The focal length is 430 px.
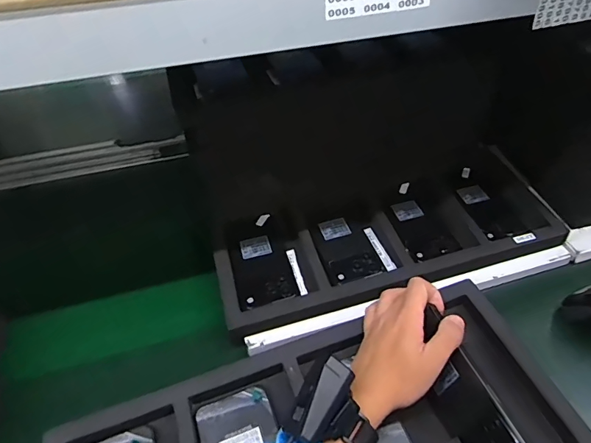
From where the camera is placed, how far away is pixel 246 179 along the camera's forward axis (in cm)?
66.7

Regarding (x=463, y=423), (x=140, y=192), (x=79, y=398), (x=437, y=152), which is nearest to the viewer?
(x=463, y=423)

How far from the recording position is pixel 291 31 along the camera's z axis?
37.2cm

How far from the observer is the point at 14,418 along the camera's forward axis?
509 millimetres

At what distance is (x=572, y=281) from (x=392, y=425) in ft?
1.332

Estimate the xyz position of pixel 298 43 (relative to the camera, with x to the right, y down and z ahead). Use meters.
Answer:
(0.003, -0.154, 0.372)

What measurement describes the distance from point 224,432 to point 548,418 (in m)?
0.332

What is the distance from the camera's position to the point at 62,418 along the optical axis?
543 mm

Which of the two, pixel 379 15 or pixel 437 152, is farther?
pixel 437 152

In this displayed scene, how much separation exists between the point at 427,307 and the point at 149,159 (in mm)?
635

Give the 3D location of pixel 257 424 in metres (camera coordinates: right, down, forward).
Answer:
(-0.037, 0.204, 0.436)

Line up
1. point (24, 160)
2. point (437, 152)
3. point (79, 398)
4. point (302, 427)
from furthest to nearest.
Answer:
point (24, 160), point (437, 152), point (79, 398), point (302, 427)

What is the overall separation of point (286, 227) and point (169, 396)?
0.289 metres

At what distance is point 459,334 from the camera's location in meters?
0.410

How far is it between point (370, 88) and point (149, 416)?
0.568 m

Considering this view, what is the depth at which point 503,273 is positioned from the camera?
587 millimetres

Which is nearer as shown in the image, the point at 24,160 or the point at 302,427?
the point at 302,427

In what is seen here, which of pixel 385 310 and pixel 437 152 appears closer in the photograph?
pixel 385 310

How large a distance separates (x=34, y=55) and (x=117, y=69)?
0.186 feet

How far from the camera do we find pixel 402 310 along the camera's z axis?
42.9 cm

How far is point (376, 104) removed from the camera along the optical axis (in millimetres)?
720

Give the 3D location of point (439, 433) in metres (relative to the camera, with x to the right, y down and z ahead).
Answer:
(0.144, 0.212, 0.422)

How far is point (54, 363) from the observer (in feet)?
1.813
